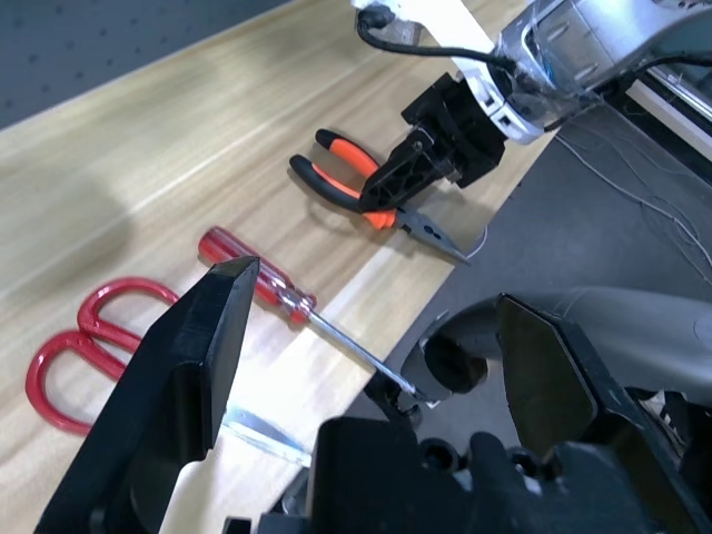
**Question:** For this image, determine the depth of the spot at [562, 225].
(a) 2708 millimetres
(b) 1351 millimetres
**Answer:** (b)

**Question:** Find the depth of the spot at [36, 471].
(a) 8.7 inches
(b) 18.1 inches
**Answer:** (a)

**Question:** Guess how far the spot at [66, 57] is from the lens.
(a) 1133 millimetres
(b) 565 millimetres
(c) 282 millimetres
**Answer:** (c)

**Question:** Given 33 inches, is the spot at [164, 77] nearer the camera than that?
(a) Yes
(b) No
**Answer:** (a)

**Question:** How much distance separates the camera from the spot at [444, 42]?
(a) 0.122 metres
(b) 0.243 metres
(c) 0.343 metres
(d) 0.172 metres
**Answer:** (b)

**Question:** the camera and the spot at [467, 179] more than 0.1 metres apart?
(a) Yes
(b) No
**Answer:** (a)

